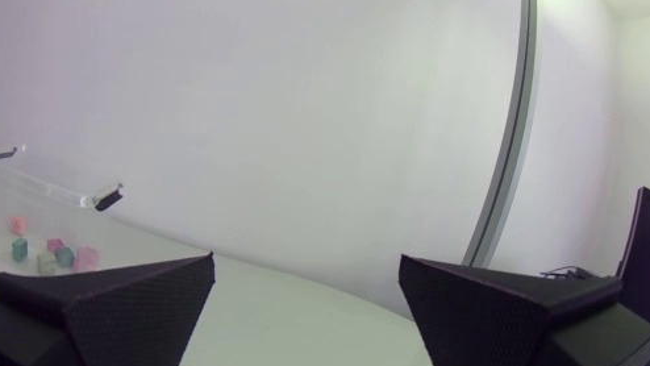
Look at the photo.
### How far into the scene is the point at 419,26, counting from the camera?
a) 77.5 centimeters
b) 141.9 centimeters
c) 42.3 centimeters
a) 77.5 centimeters

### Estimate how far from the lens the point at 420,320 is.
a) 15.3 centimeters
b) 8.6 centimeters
b) 8.6 centimeters

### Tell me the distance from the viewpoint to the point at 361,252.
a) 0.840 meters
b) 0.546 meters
a) 0.840 meters

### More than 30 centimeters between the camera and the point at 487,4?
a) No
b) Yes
b) Yes

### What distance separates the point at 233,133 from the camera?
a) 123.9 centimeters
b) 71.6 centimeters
b) 71.6 centimeters

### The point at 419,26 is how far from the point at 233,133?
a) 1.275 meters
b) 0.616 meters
b) 0.616 meters

